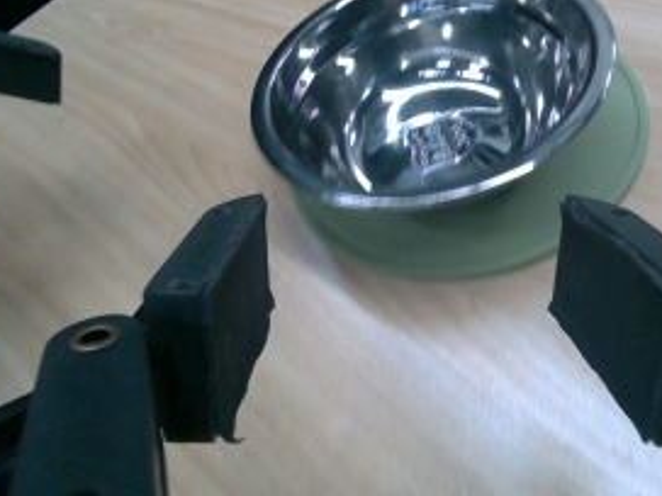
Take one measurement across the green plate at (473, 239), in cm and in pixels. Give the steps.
Physical size ≈ 12.7 cm
Edges: (347, 252), (646, 133)
Size in the image = √((646 - 347)² + (252 - 133)²) = 322 px
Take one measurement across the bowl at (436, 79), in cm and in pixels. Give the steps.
Physical size ≈ 13.2 cm
Edges: (260, 150), (609, 19)
Size in the image = √((609 - 260)² + (150 - 19)²) = 373 px
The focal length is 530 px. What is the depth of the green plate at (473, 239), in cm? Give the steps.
Distance = focal length · physical size / size in the image = 530 · 12.7 / 322 = 20.9 cm
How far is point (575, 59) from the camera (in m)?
0.19
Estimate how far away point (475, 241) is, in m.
0.20
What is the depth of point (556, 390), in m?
0.17
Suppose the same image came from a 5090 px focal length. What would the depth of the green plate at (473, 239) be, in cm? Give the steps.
Distance = focal length · physical size / size in the image = 5090 · 12.7 / 322 = 200.8 cm
